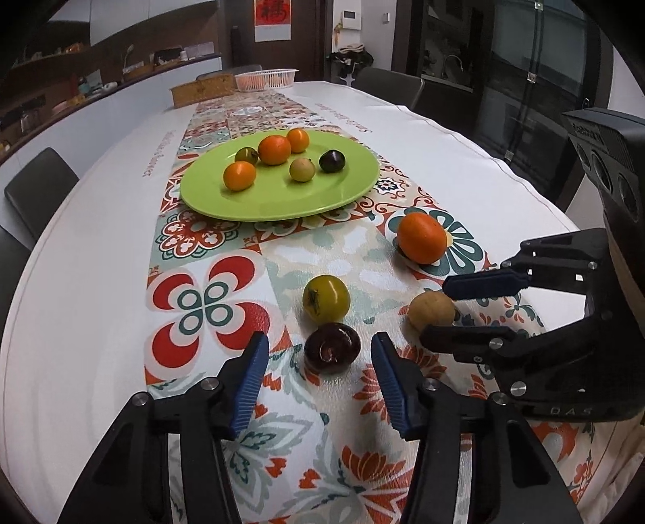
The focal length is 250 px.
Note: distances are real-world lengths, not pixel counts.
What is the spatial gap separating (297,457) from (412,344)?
3.67 inches

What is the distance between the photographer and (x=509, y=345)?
8.3 cm

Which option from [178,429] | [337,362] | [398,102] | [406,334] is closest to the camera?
[178,429]

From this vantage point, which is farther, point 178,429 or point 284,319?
point 284,319

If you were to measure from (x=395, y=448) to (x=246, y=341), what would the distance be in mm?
105

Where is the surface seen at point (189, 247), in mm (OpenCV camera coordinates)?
(-111, -23, 189)

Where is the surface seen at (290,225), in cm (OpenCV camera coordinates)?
(-2.5, -4.1, 20.6)

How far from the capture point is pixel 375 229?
206 millimetres

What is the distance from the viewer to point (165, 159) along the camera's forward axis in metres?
0.325

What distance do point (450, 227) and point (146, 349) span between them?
10.66 inches

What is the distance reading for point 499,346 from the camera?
3.38 inches

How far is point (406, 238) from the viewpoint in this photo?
16.6cm

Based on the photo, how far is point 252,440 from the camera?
0.337ft

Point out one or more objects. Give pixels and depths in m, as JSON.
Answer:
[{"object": "glossy dark plum", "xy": [331, 348], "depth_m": 0.116}, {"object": "flat lime-green plate", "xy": [343, 198], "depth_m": 0.199}, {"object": "smooth round green tomato", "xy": [325, 297], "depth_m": 0.134}]

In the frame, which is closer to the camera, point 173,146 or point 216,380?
point 216,380

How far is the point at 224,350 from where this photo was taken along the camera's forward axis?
0.443ft

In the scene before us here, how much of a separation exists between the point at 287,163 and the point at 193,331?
0.218m

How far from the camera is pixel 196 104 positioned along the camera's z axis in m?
0.676
